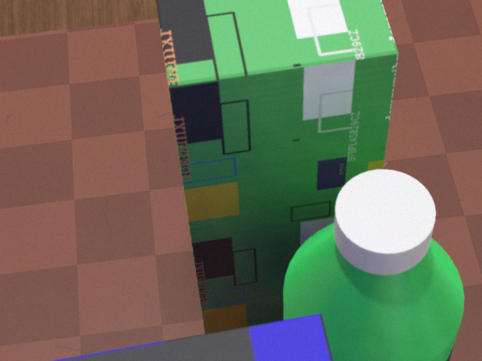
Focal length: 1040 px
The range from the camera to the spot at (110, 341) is 48 cm.
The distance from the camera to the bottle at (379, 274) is 32 cm.
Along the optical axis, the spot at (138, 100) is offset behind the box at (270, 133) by 21 cm.
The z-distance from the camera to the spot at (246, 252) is 41 cm.
